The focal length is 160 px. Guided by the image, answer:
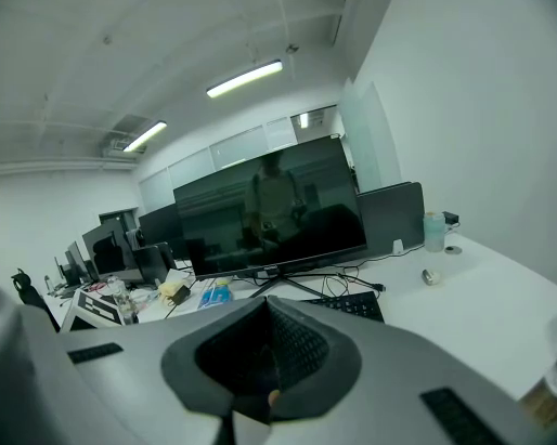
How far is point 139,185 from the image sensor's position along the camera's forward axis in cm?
319.4

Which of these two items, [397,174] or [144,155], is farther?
[144,155]

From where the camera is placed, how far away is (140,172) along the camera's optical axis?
310.2cm

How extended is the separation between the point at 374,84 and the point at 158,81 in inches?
123.87

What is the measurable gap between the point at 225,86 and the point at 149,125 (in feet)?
7.769

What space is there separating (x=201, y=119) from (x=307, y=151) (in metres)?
3.237

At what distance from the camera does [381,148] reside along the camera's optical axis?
1.869 metres

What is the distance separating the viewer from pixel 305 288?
52.0 cm

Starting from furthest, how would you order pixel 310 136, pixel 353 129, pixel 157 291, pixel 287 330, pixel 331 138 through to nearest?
pixel 310 136 → pixel 353 129 → pixel 157 291 → pixel 331 138 → pixel 287 330

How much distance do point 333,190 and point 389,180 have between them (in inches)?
79.47

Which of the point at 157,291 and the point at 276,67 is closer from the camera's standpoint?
the point at 157,291

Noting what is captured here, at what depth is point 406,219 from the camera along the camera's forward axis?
0.521 metres

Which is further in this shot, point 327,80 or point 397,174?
point 327,80

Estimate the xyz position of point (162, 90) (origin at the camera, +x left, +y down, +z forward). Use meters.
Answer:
(2.085, -2.389, 2.020)

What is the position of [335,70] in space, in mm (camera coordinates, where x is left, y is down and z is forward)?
(-1046, -2659, 2162)

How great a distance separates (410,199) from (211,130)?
128.22 inches

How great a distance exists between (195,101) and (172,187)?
188.1 centimetres

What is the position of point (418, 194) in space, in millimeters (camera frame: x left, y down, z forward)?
(-514, -98, 493)

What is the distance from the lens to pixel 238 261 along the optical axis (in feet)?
1.749

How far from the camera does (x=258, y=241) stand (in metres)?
0.515

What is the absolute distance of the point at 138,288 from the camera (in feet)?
2.646

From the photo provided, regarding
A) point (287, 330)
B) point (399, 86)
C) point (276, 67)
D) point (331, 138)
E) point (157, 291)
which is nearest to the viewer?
point (287, 330)

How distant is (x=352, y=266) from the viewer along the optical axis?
578 millimetres
